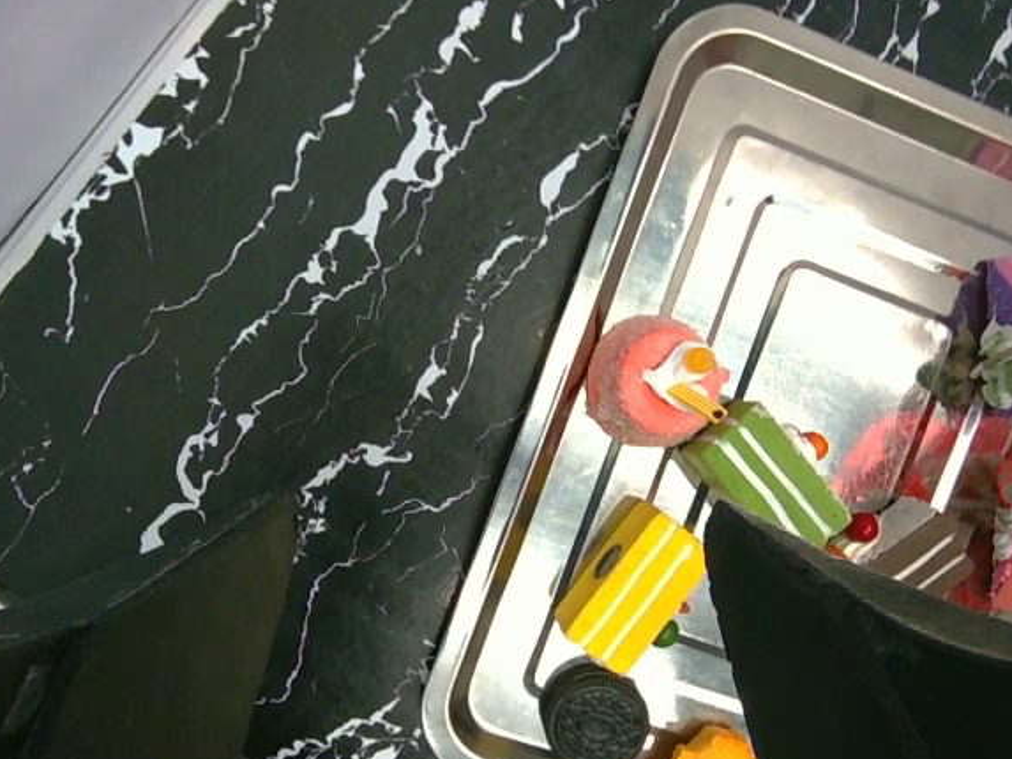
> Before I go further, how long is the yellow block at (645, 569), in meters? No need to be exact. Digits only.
0.06
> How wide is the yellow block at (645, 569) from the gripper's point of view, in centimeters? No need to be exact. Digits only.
4
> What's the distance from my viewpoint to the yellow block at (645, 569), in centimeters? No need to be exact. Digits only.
28
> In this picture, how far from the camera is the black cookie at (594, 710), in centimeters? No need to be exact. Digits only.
29
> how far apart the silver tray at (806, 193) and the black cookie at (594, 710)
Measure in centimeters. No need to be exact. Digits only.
24
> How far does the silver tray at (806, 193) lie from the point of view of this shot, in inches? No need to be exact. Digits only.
12
